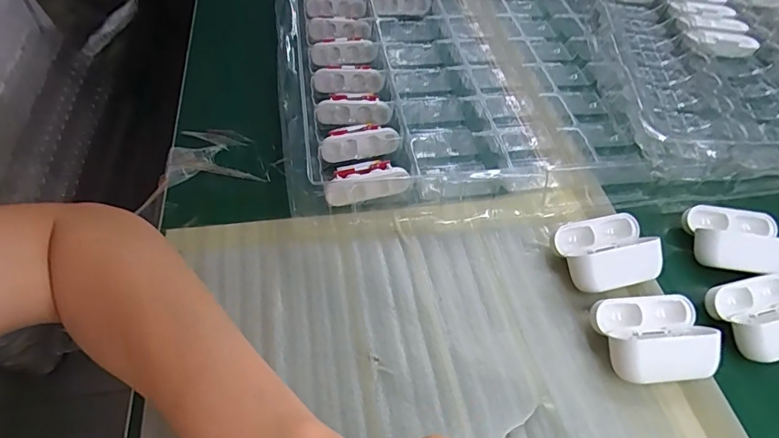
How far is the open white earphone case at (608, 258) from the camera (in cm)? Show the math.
Endpoints: (561, 256), (659, 238)
Physical span ≈ 6.8 cm
Apparent span = √((659 - 561)² + (256 - 238)²) = 100 px
Focal length ≈ 460 px
Distance from the camera = focal length × physical span / apparent span = 460 × 6.8 / 100 = 31.3 cm
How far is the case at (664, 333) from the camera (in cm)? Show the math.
Endpoints: (596, 331), (720, 331)
Physical span ≈ 7.5 cm
Apparent span = 720 - 596 = 124 px
Distance from the camera = focal length × physical span / apparent span = 460 × 7.5 / 124 = 27.8 cm
